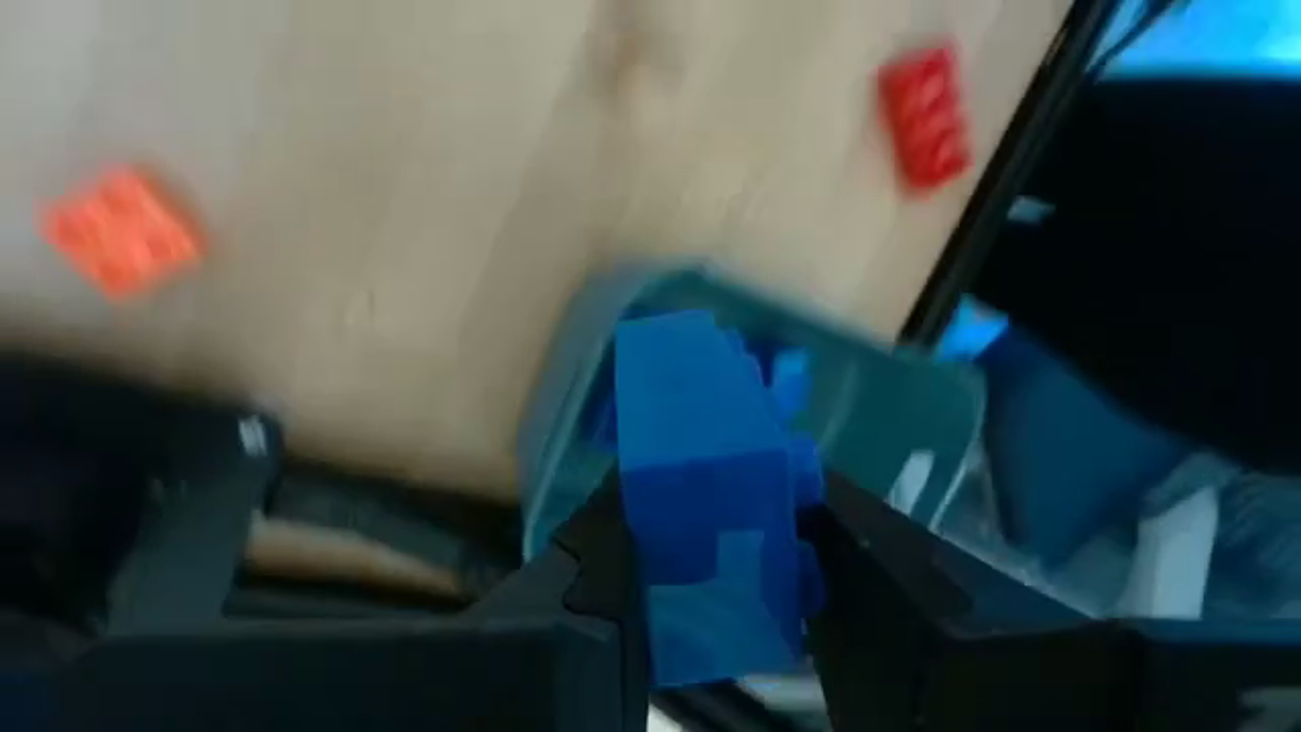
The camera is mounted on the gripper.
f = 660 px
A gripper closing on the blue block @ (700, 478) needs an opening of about 2.1 centimeters.
